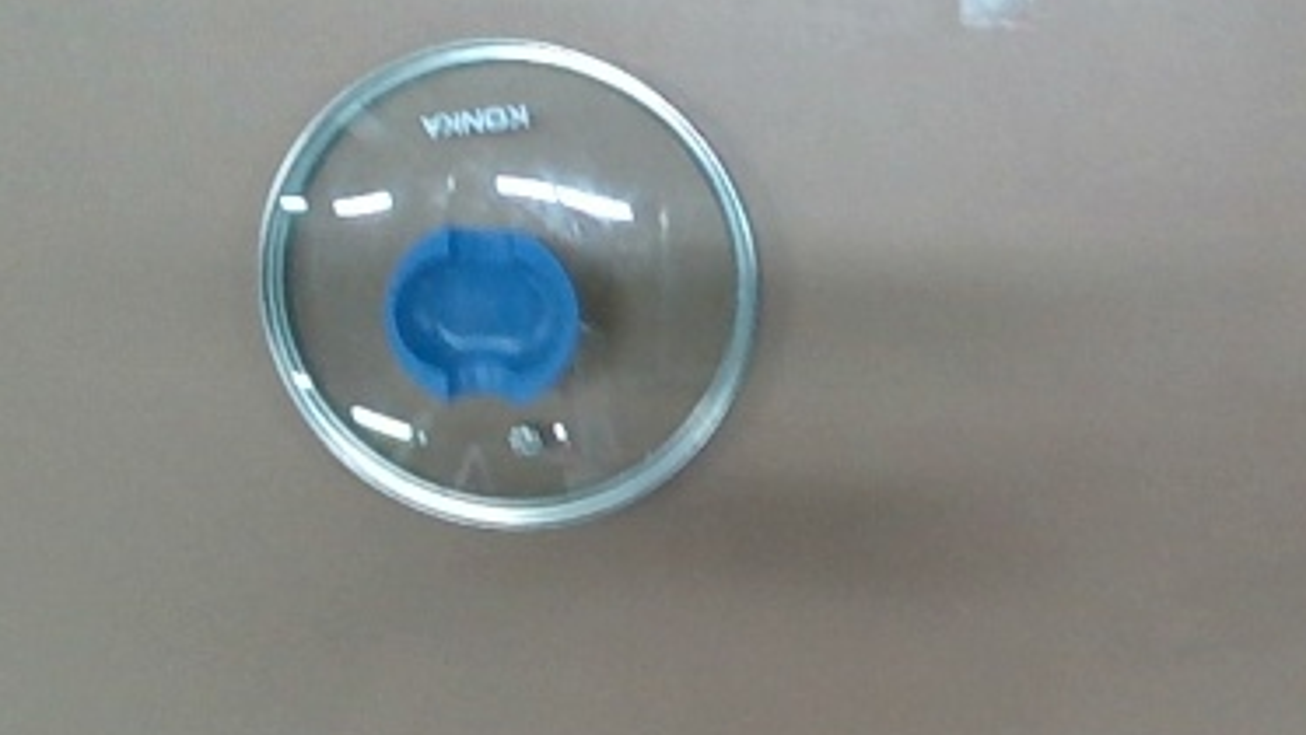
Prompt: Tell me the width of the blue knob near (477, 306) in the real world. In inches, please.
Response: 2.3 inches

